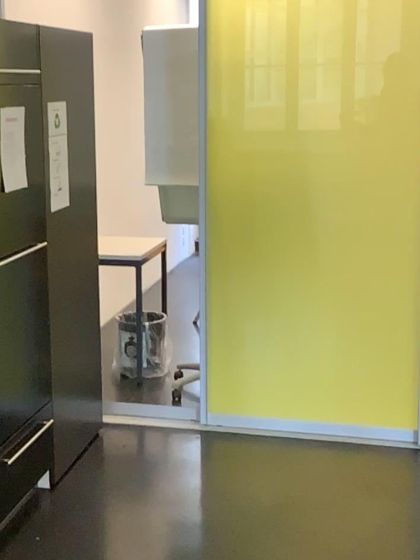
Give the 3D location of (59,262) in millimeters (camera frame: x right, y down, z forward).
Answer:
(-616, -72, 3829)

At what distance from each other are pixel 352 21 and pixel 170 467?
6.90 feet

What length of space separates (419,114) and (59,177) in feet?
5.28

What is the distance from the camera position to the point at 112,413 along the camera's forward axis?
4.62 metres

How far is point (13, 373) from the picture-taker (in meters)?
3.57

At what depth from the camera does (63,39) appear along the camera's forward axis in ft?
12.3

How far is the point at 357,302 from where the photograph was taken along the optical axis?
4.40 m

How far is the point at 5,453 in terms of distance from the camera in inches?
136

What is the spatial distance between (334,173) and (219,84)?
666 millimetres

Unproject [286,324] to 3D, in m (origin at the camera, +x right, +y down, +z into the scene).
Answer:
(0.36, 0.21, 4.49)

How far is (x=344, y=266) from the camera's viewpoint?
4.38m

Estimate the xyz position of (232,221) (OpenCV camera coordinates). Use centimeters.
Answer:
(11, -27, 443)

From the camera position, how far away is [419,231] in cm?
428

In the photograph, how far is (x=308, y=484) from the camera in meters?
3.96

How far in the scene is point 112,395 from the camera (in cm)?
462
